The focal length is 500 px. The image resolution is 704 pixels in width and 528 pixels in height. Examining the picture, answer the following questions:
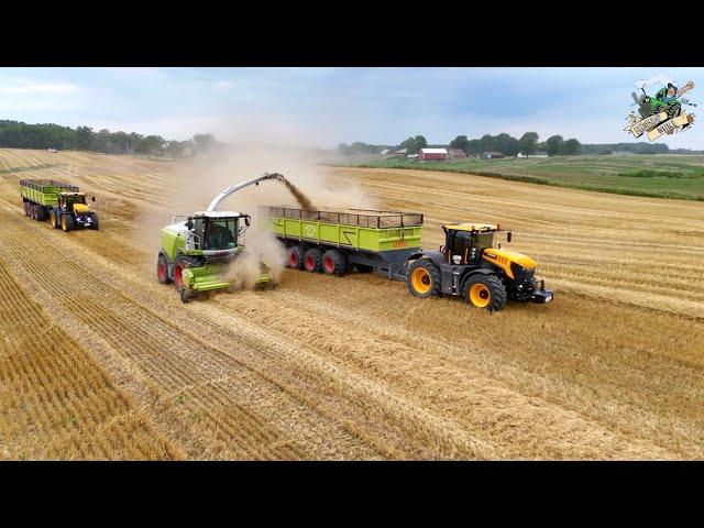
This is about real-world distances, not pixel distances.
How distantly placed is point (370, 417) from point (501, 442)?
1833 mm

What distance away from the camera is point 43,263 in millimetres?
17594

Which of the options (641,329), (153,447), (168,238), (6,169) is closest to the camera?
(153,447)

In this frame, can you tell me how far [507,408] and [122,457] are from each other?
5.36 meters

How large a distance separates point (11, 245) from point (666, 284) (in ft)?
79.2

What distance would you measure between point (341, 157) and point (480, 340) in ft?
64.9

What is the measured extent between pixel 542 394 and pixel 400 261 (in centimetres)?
769

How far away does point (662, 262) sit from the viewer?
1734 cm

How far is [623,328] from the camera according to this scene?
11.2m

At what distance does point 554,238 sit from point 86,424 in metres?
20.6

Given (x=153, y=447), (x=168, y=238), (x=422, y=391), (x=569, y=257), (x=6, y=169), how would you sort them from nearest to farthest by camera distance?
(x=153, y=447), (x=422, y=391), (x=168, y=238), (x=569, y=257), (x=6, y=169)

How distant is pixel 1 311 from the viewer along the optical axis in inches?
484

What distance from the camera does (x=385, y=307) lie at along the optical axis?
1280 centimetres

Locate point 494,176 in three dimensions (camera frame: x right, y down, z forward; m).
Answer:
(13.56, -8.32, 47.78)

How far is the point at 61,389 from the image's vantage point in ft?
26.7

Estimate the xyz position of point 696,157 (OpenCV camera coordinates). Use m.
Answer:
(40.13, -12.35, 58.44)

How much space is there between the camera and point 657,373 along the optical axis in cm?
882

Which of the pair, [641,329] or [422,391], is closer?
[422,391]

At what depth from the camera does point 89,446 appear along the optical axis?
21.7 ft

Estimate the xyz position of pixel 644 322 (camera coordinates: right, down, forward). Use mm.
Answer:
(6725, 1355, 11562)

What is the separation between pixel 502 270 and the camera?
1261 cm

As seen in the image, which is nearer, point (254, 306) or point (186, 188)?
point (254, 306)

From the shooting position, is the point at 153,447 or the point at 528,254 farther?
the point at 528,254
